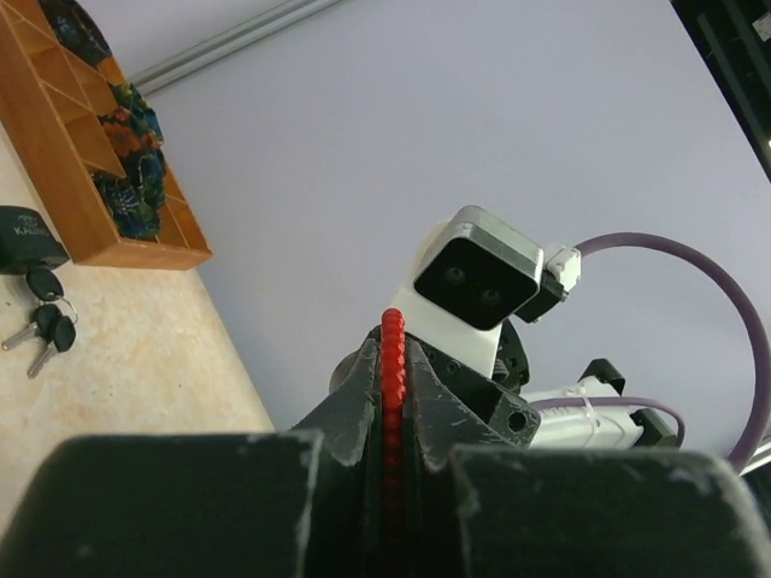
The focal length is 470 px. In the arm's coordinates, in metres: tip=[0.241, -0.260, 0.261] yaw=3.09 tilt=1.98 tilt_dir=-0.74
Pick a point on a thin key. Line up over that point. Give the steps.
Thin key: pixel (46, 313)
Going straight down, the gripper lands: left of the image
Gap right in the image ≈ -0.151 m (measured in the arm's xy plane; from this camera angle, the point appears right of the landing spot)
Gap up in the image ≈ 0.208 m
Image right, in the arm's axes = (cos(yaw), sin(yaw)) = (cos(3.09), sin(3.09)) = (-0.999, 0.052)
Image up, in the arm's axes = (-sin(yaw), cos(yaw)) = (-0.052, -0.999)
Move = gap right * image right + gap up * image up = -0.151 * (-0.999, 0.052) + 0.208 * (-0.052, -0.999) = (0.140, -0.216) m
New position = tip + move = (0.241, -0.260) + (0.140, -0.216) = (0.381, -0.476) m
Length of the move = sqrt(0.140^2 + (-0.216)^2) = 0.257 m
Lined up already (within 0.02 m)? 0.257 >= 0.02, so no
